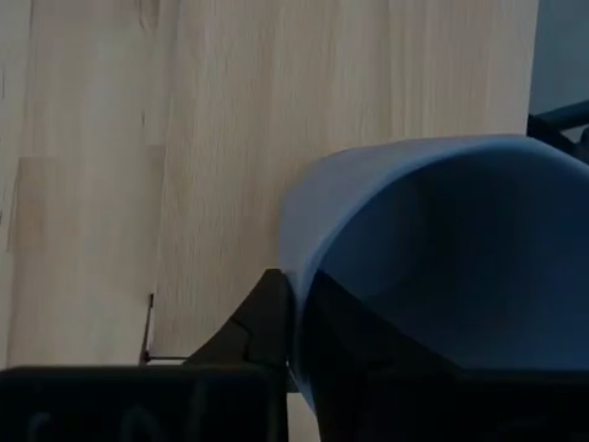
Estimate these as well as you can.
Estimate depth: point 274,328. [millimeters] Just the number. 71
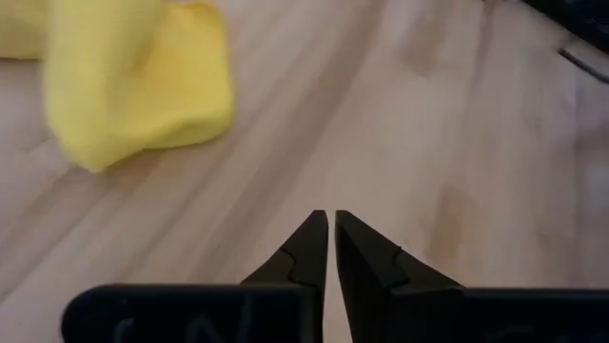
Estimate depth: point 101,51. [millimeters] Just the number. 154
